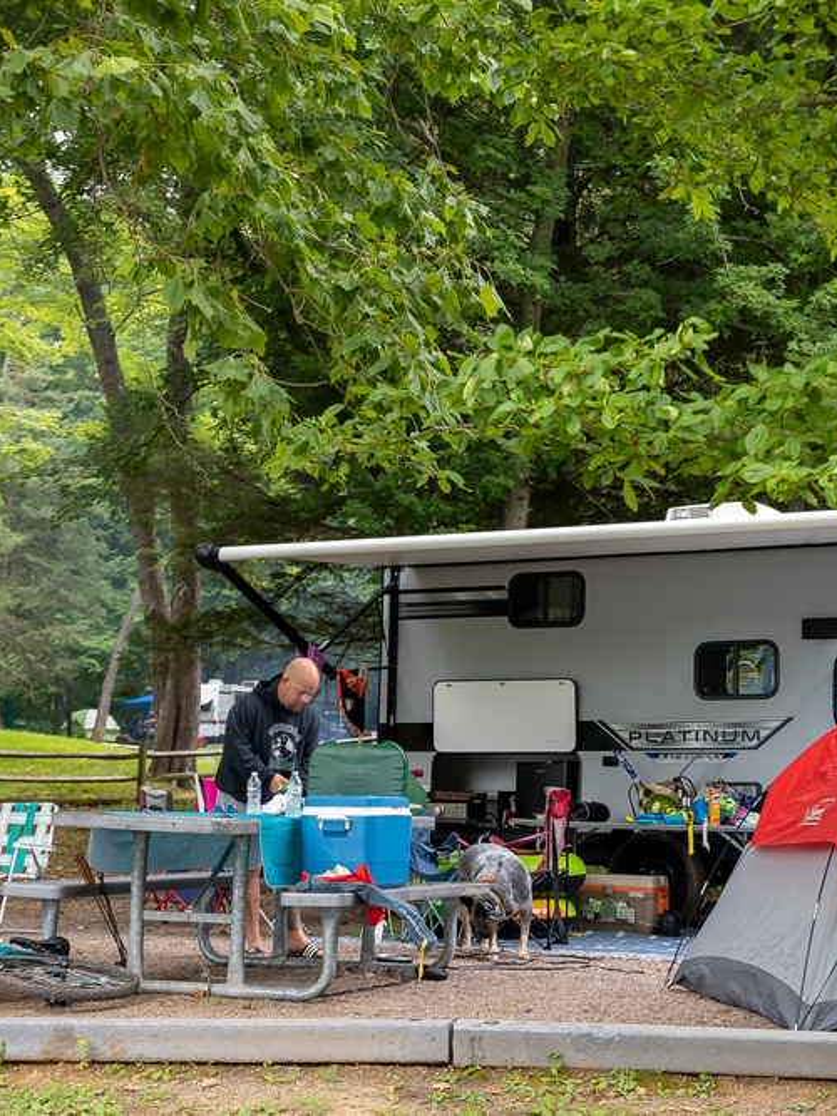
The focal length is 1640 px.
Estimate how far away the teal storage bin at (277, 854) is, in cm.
695.7
